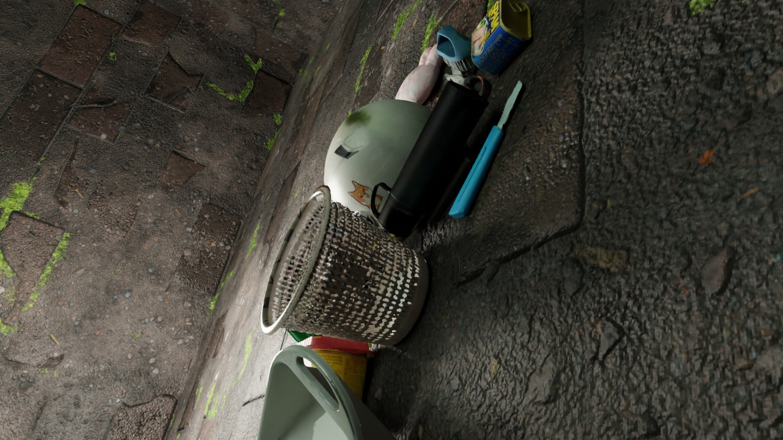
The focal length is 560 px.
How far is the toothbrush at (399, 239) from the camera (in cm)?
98.1
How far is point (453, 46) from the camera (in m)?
0.98
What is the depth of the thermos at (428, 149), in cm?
85.3
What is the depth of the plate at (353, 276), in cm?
101.5
